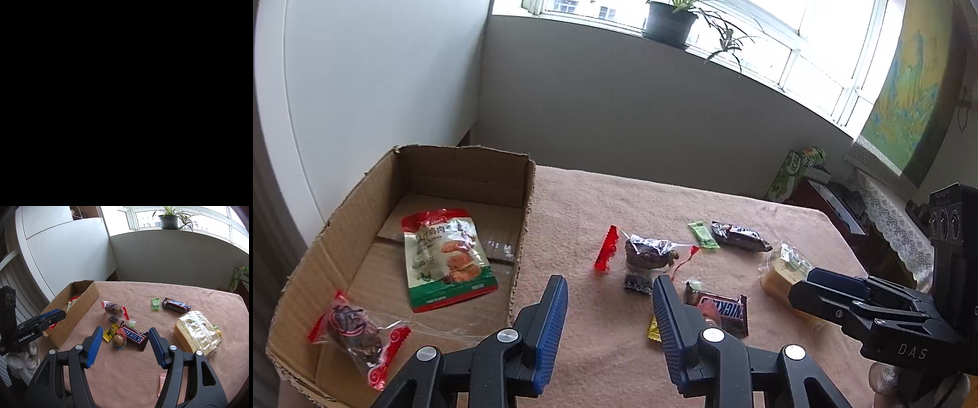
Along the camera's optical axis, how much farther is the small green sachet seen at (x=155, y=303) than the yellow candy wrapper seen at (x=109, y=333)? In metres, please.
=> 0.040
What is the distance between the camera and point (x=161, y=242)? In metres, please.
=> 0.555
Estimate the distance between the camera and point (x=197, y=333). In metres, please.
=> 0.140
